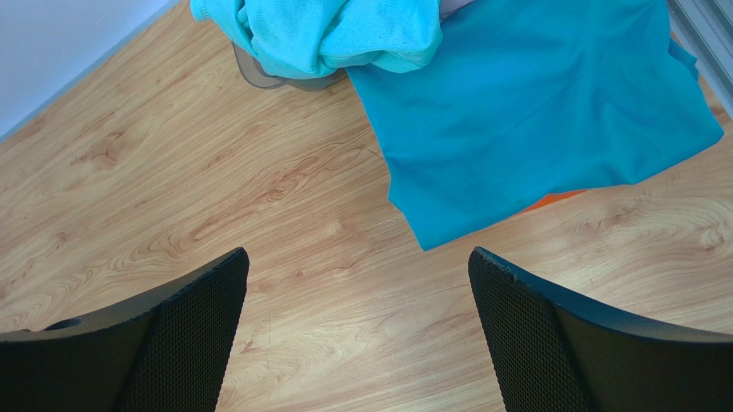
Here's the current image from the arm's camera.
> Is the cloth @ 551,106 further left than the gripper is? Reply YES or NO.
NO
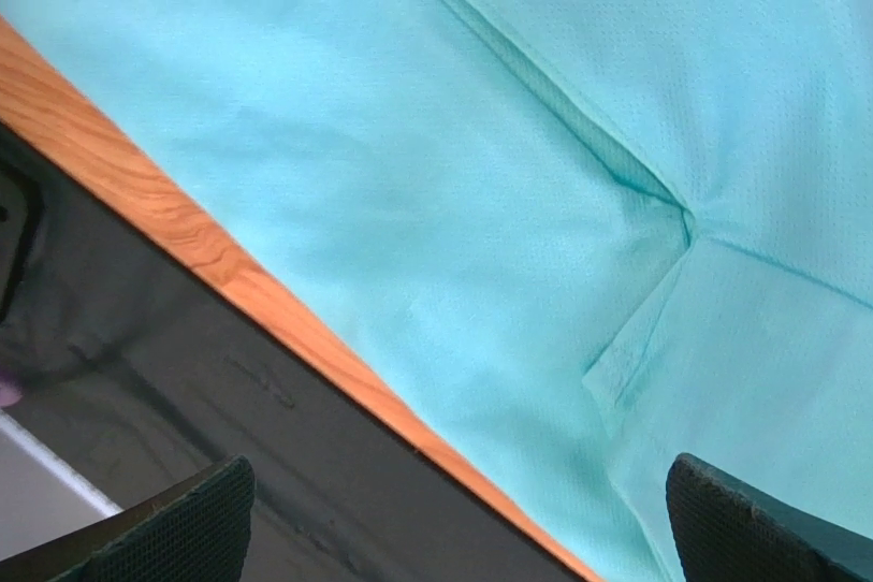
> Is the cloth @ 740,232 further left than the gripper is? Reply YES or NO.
NO
